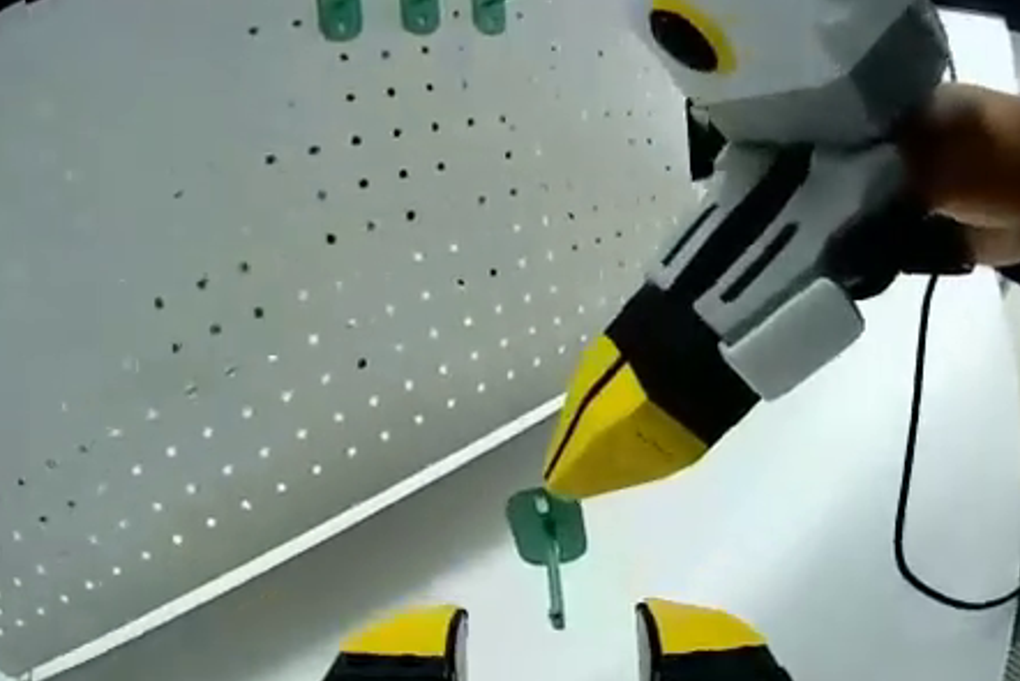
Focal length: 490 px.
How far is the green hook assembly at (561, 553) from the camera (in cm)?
16.3
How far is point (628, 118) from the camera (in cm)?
36.5
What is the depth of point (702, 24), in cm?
8.8
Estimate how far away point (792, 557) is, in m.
0.23
